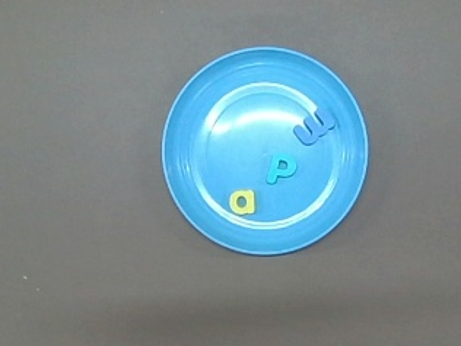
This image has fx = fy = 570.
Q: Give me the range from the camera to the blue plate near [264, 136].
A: ~558mm.
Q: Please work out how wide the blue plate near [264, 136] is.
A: ~197mm.
